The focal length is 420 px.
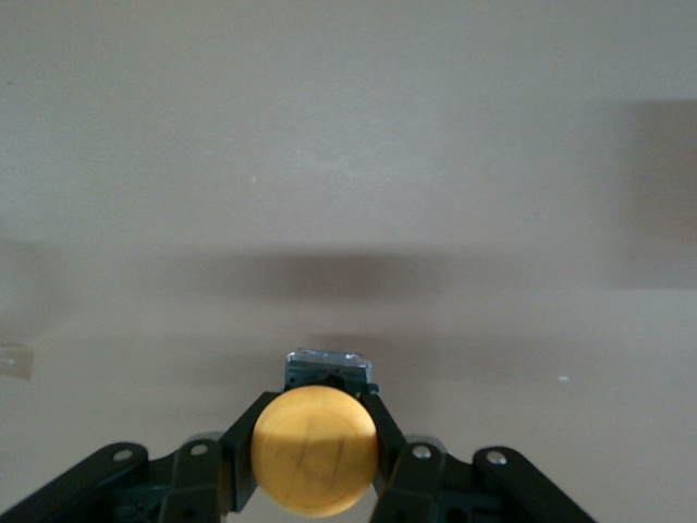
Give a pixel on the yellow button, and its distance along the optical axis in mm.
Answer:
[316, 448], 122 mm

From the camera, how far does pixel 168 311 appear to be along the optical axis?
26.2 cm

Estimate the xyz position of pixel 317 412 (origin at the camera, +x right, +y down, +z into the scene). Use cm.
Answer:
(-1.0, 4.4, 12.4)

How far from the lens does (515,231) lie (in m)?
0.256

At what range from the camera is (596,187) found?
253 mm

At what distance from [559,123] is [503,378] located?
15.9cm

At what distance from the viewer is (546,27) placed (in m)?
0.242

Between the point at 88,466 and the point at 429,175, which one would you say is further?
the point at 429,175

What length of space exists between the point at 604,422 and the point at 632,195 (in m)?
0.145

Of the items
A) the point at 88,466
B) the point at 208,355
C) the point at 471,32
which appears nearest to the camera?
the point at 88,466

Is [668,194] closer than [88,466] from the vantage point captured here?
No

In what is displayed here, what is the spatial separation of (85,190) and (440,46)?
0.228 metres

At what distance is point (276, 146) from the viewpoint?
25.0cm

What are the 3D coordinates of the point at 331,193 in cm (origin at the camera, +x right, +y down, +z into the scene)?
(-1.2, -4.2, 25.3)

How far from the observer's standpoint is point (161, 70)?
9.66 inches

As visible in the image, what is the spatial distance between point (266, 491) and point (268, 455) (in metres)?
0.012

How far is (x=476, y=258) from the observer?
258 millimetres

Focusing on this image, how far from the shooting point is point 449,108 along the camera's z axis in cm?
24.8
